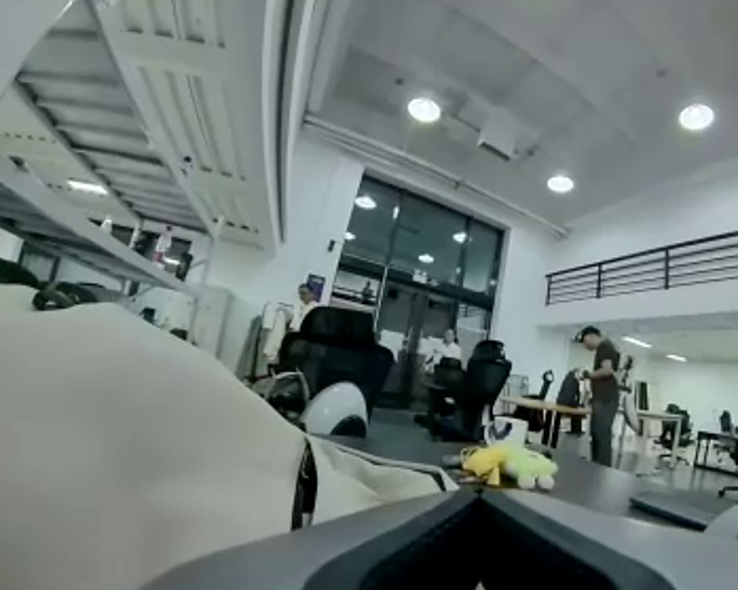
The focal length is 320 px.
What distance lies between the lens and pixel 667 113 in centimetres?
341.2

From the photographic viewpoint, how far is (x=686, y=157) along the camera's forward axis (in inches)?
147.86

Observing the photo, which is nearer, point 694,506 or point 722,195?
point 694,506

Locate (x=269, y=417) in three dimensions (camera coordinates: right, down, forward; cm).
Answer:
(-7.8, 8.9, 23.6)

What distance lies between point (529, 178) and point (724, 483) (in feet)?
21.85

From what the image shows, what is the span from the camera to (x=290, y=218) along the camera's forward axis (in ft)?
18.82

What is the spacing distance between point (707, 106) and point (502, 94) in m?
3.31

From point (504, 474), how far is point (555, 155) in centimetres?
681.9

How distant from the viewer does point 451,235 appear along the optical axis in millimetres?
6657

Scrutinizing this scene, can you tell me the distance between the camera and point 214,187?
13.121 feet

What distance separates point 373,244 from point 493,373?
14.681 ft

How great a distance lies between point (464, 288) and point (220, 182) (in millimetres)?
4755

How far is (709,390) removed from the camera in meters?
3.65

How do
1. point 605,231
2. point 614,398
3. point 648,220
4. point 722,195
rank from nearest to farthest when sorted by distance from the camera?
point 614,398 < point 722,195 < point 648,220 < point 605,231

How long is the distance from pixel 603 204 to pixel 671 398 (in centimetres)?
467.6

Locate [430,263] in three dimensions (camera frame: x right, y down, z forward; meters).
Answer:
(1.216, -0.662, 6.450)

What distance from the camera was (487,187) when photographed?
21.848 feet

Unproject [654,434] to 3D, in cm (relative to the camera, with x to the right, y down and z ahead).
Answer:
(487.1, 244.5, 374.0)

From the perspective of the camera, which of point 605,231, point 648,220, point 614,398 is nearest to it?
point 614,398

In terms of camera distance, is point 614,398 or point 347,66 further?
point 347,66

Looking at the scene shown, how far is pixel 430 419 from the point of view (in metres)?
2.32

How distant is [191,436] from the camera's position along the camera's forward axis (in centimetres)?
16.7

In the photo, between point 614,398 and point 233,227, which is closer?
point 614,398
